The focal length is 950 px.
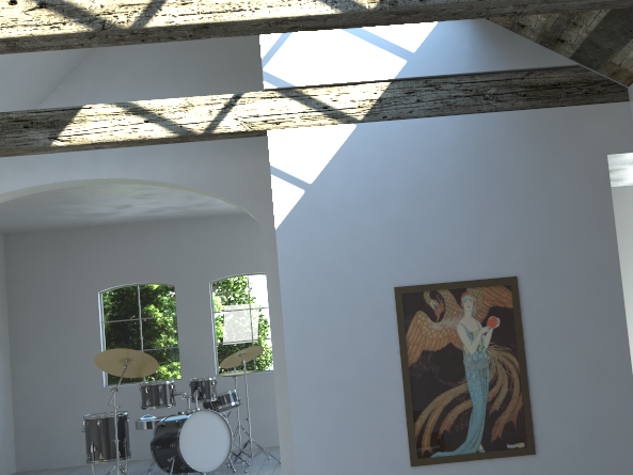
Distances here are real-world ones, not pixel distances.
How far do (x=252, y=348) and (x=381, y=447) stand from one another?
15.6 ft

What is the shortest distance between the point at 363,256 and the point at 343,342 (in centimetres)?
52

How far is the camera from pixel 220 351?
476 inches

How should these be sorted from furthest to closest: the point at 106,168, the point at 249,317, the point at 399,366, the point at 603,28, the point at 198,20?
the point at 249,317 > the point at 106,168 > the point at 399,366 > the point at 603,28 > the point at 198,20

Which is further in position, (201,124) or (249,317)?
(249,317)

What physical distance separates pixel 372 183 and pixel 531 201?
37.9 inches

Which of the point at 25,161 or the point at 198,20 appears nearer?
the point at 198,20

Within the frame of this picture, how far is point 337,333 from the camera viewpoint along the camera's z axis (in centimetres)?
557

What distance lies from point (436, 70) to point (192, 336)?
278 inches

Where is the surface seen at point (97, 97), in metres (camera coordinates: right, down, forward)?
(-1.59, -1.02, 7.05)

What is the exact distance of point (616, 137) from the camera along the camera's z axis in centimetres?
565

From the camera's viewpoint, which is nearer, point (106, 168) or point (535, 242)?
point (535, 242)

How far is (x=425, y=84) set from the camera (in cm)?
572

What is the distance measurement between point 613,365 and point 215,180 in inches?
123

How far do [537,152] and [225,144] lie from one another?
2411mm

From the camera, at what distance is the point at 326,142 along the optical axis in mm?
5682

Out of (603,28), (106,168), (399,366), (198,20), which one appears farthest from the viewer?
(106,168)

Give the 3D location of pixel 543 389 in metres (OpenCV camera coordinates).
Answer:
(1.34, 0.89, 5.51)

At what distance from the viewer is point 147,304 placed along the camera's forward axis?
12.2m

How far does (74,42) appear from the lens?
3856 millimetres

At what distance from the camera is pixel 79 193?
959 centimetres

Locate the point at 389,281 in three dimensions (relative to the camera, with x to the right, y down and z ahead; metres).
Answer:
(0.43, 0.26, 5.59)

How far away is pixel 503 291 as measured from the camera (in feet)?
18.3
